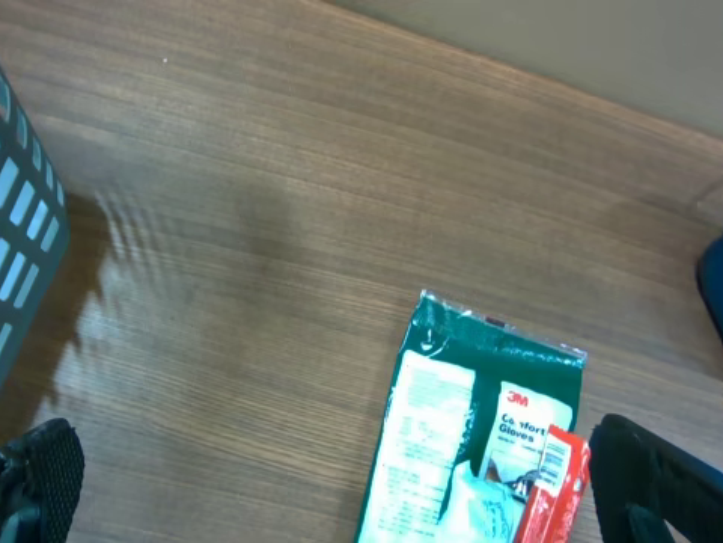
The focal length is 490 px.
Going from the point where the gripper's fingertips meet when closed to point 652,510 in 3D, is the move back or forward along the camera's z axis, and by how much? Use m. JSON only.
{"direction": "back", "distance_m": 0.023}

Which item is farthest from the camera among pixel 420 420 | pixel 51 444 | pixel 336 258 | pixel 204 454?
pixel 336 258

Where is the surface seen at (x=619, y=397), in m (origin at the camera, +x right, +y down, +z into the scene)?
(0.196, 0.095, 0.378)

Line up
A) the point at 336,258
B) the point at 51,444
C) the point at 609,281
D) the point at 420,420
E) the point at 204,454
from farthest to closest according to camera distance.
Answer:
the point at 609,281 → the point at 336,258 → the point at 420,420 → the point at 204,454 → the point at 51,444

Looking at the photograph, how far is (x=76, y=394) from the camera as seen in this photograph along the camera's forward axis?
0.307 meters

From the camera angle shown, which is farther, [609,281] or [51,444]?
[609,281]

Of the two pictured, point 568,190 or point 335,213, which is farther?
point 568,190

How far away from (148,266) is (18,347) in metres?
0.094

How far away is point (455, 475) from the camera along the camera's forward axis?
32.5 cm

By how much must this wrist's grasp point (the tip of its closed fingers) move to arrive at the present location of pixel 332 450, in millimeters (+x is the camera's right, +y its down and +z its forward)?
(-14, 86, 233)

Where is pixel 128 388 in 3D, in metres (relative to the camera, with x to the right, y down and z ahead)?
(-0.154, 0.077, 0.315)

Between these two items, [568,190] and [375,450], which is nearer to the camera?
[375,450]

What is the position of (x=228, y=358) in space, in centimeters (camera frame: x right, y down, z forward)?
(-9.2, 6.0, 33.2)

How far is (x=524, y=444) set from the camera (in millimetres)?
340

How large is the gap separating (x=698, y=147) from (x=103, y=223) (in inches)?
20.46

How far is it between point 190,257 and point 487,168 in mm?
251

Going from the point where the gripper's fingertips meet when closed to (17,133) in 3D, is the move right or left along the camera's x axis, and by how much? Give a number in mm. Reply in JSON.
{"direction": "left", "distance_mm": 164}

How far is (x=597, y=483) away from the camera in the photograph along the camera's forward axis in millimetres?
89

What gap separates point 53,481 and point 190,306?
26.8cm

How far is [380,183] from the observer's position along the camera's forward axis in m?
0.394

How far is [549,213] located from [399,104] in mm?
155

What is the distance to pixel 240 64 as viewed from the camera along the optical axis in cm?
40.2

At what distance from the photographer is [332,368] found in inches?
13.54

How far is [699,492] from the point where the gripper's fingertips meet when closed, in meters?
0.059

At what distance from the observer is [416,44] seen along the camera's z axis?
0.441 meters

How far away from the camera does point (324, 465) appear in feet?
1.064

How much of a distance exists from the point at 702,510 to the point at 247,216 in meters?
0.336
